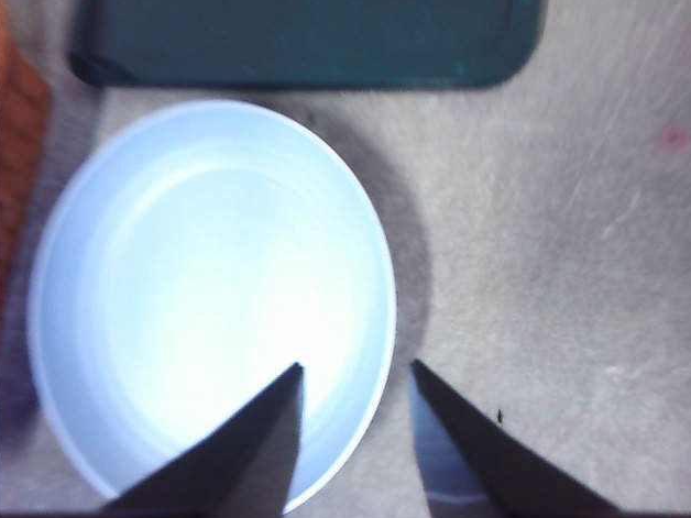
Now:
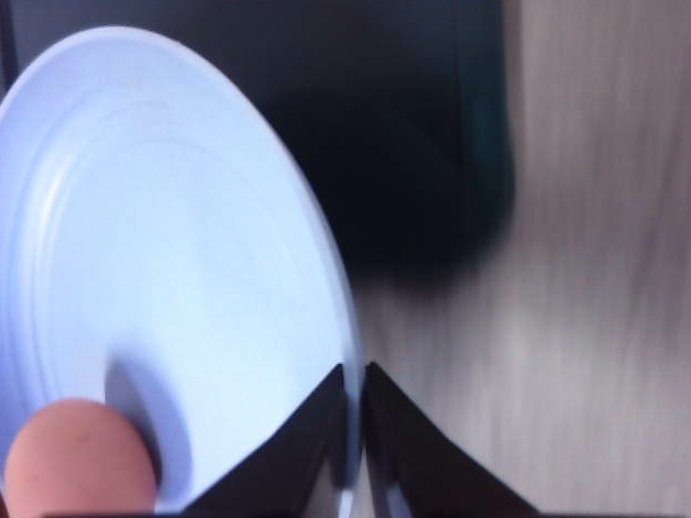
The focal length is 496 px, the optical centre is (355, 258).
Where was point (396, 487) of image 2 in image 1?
on the gripper
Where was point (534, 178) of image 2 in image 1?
[554, 15]
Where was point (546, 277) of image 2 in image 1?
[552, 78]
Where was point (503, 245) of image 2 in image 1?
[527, 56]
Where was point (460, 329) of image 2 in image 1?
[485, 115]
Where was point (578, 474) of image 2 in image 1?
[551, 210]
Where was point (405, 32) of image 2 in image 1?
out of view
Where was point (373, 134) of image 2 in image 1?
out of view
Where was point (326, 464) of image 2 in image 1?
on the gripper
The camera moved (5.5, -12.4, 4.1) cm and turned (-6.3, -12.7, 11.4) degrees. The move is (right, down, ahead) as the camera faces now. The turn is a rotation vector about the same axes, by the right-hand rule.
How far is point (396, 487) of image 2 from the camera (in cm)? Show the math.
Same point in image 1: it moves with the camera, so can't triangulate
Estimated depth: about 7.4 cm
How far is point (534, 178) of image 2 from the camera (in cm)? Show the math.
Same point in image 1: (554, 15)
Lens distortion: small
With the camera's turn undone = (554, 15) rotated by (6.3, 12.7, -11.4) degrees = (645, -146)
Shift in y = -146 - 178 = -324 px
Pixels from centre = -146 - 258 = -404 px
Depth = (focal length * move down - pixels from centre * move ahead) / shift = (496 * (-12.4) - (-404) * 4.1) / (-324) = (-6150.4 - (-1656.4)) / (-324) = -4494 / (-324) = 13.9 cm
